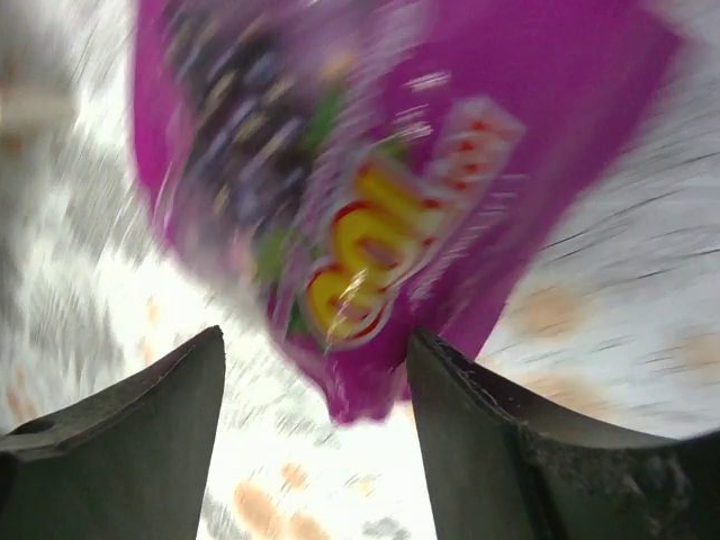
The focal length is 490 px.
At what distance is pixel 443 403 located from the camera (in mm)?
106

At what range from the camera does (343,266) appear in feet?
0.43

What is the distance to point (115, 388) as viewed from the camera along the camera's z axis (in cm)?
8.9

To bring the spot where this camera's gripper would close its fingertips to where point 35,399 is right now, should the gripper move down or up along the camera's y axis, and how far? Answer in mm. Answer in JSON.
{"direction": "down", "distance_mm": 108}

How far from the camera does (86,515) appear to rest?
0.194 ft

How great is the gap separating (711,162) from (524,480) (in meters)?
0.12

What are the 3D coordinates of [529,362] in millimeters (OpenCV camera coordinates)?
(62, 34, 184)

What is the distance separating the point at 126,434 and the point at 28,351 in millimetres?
451

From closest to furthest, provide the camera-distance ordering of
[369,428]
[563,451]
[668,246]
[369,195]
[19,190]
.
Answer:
[563,451] < [369,195] < [668,246] < [369,428] < [19,190]

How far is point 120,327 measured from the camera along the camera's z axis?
0.33m

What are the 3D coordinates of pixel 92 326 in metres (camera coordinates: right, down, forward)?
(-0.201, 0.043, 0.348)

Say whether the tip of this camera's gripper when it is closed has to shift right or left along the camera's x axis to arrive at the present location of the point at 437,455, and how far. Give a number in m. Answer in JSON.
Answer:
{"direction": "right", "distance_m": 0.031}

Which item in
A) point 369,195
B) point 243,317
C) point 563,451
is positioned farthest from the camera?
point 243,317

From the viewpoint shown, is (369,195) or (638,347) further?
(638,347)

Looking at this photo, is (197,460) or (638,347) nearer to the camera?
(197,460)

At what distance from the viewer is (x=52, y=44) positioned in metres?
0.28

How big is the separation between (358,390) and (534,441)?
8.2 centimetres

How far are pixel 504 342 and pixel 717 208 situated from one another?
77 millimetres

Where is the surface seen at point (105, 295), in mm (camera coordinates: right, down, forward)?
(-180, 18, 327)

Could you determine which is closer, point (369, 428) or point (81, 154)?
point (369, 428)

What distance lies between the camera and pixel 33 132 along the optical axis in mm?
322

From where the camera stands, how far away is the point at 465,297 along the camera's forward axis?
143 millimetres

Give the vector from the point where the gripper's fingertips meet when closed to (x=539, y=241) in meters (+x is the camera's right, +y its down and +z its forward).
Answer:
(0.072, -0.029, 0.016)

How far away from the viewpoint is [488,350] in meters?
0.19

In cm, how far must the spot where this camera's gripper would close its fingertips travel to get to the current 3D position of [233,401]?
15.9

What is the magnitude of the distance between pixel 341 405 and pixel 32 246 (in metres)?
0.35

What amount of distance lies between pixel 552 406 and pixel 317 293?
6.6cm
